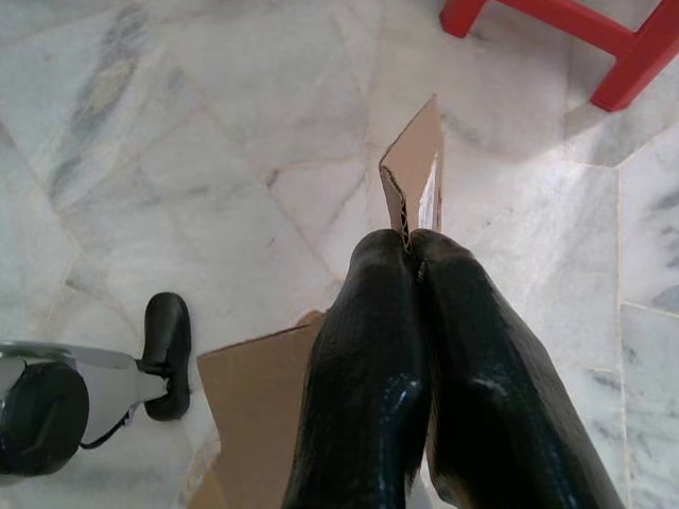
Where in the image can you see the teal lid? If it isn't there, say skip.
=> skip
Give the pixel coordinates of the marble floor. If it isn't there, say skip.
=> (192, 127)
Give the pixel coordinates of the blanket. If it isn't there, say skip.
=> skip
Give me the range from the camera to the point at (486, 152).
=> ~0.721 m
